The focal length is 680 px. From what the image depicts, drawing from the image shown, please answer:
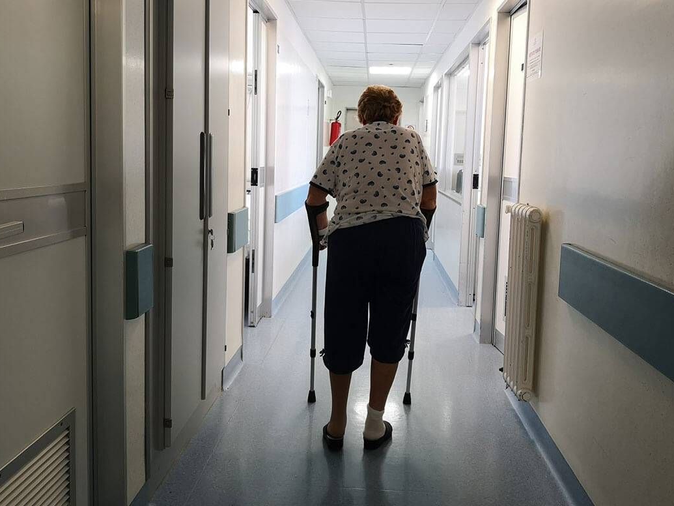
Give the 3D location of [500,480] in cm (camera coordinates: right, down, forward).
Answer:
(67, 93, 276)

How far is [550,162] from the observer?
10.3ft

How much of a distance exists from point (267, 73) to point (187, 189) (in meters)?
2.73

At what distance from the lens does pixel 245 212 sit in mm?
3977

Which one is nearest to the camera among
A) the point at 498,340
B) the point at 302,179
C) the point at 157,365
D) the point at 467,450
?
the point at 157,365

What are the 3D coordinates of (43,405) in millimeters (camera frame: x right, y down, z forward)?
(-800, 415, 1853)

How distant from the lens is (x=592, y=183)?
253 centimetres

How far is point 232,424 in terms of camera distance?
10.6 ft

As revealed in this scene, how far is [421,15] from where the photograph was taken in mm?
6123

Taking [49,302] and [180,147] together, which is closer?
[49,302]

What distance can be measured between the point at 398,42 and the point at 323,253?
10.3 ft

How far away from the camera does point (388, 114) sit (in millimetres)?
2983

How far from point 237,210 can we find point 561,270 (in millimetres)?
1884

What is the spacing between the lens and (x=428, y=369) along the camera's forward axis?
425 cm

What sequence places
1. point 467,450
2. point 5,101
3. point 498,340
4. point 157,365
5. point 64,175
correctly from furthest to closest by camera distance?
point 498,340 > point 467,450 > point 157,365 > point 64,175 > point 5,101

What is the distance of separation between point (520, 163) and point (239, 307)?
184 cm

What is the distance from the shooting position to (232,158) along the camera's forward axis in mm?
3737

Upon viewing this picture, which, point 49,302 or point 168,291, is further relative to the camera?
point 168,291

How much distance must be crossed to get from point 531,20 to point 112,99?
2416 mm

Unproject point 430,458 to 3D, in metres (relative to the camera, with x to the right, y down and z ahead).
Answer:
(0.41, 0.89, 2.94)

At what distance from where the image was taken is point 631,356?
211cm

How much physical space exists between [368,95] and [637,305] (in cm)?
150

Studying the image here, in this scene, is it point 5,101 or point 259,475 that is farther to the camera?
point 259,475
